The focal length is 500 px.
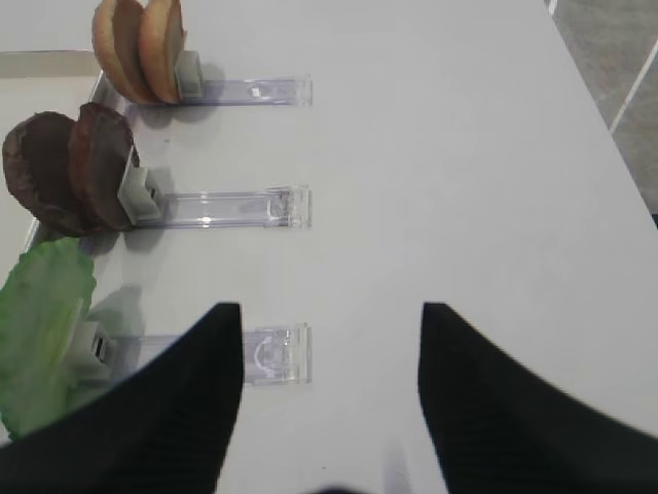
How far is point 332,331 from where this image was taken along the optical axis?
34.5 centimetres

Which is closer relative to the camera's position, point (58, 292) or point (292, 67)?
point (58, 292)

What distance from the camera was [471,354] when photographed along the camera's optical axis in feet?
0.30

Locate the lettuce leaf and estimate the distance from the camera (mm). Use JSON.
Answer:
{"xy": [41, 328], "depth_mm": 270}

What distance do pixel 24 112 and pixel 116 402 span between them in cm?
49.8

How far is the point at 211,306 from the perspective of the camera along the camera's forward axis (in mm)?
357

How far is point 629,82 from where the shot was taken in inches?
51.47

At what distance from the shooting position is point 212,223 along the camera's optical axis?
401 mm

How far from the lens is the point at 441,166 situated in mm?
442

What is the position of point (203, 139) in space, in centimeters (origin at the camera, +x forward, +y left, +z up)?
(46.0, 11.8, 8.4)

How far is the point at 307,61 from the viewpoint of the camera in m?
0.53

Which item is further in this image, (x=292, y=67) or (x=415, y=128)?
(x=292, y=67)

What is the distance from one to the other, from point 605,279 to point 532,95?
214mm

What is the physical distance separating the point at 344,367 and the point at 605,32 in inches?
58.49

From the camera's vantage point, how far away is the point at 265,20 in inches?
22.88

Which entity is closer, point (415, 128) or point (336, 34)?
point (415, 128)

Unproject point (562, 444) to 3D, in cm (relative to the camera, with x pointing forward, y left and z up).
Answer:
(6.3, -2.9, -2.6)

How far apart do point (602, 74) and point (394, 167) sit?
1155mm
